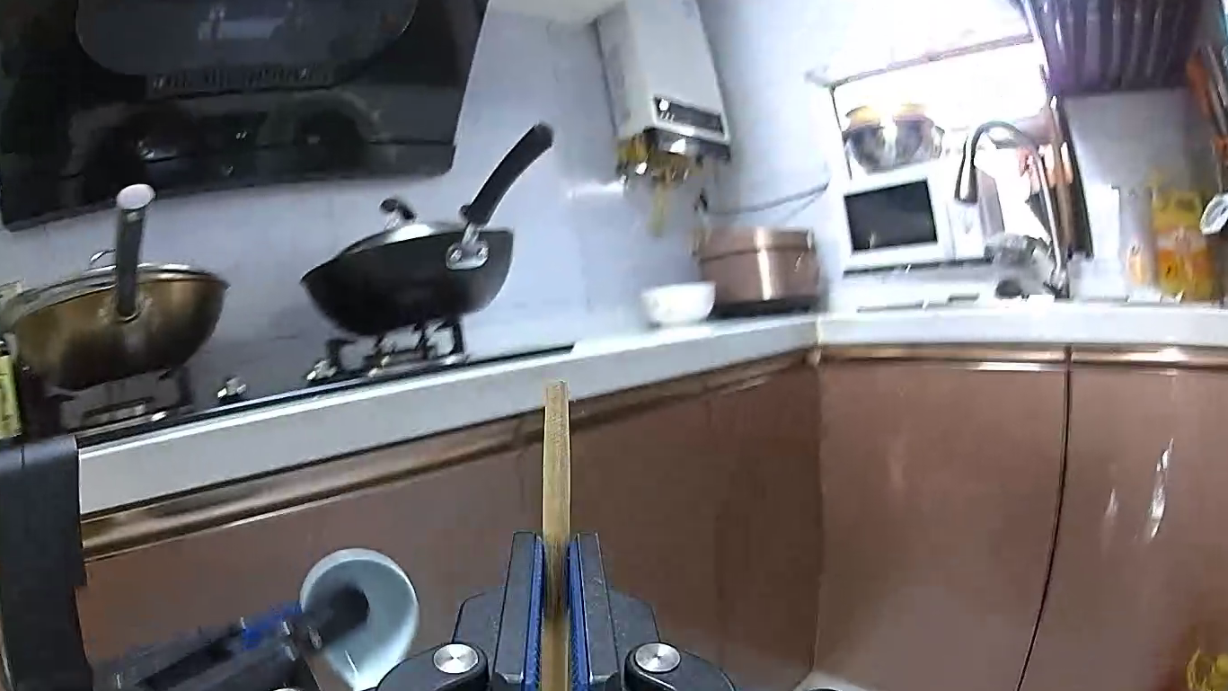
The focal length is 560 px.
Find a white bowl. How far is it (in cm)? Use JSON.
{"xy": [677, 304], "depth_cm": 122.6}
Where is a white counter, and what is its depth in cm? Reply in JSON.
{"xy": [453, 389], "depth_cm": 49.5}
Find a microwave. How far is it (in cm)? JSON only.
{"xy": [897, 223], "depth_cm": 113.8}
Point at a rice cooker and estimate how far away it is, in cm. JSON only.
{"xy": [758, 272], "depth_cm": 124.4}
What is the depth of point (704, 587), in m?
0.736
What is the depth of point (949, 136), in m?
0.988
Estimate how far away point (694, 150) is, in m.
1.354
